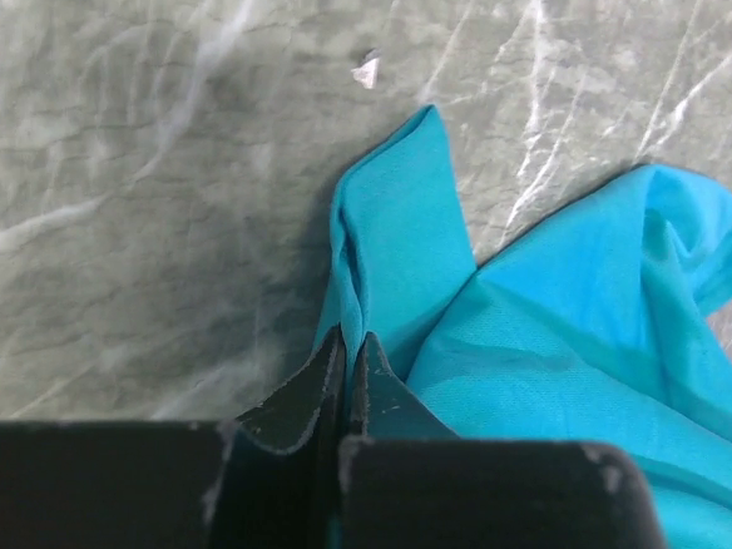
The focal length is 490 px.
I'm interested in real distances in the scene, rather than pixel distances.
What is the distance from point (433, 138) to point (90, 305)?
0.127 metres

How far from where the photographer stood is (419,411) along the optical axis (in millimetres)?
85

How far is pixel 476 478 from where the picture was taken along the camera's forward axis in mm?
31

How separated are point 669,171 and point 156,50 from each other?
282 millimetres

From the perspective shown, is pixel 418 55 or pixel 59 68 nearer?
pixel 59 68

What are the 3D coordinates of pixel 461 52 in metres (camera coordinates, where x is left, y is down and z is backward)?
(-0.036, -0.084, -0.186)

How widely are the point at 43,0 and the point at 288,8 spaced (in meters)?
0.062

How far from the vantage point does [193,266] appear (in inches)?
5.99

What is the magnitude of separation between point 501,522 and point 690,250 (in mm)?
364

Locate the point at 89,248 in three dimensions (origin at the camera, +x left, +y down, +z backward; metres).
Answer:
(0.075, -0.007, -0.134)

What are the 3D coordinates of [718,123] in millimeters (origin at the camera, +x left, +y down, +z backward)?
(-244, -104, -332)

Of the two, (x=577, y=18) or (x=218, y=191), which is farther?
(x=577, y=18)

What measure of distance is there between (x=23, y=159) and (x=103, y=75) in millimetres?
28

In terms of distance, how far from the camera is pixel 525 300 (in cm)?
22.7

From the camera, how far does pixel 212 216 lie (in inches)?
5.94

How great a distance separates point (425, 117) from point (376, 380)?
0.115m

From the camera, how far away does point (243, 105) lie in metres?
0.146

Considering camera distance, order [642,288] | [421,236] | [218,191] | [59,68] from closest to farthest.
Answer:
1. [59,68]
2. [218,191]
3. [421,236]
4. [642,288]

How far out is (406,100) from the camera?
0.179 metres

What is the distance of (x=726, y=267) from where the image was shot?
38.8cm

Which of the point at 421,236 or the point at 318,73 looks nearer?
the point at 318,73

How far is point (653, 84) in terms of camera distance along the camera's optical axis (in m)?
0.270

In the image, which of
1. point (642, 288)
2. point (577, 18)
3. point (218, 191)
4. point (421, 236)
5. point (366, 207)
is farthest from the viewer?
point (642, 288)
